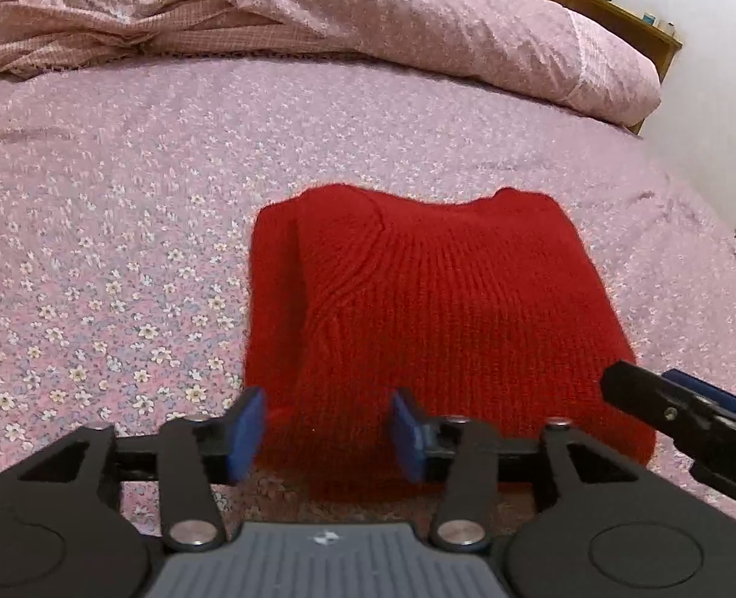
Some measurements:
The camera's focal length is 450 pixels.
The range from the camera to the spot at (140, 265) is 0.275 m.
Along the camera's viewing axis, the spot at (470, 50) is 0.664 m out.
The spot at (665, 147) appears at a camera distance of 1.700 m.
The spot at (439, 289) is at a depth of 0.200 m.
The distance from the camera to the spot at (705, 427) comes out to 0.115 m.
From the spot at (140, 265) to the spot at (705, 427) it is 0.315 m.
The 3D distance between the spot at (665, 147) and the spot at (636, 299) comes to 1.874 m.
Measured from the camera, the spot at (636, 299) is 0.387 m away.
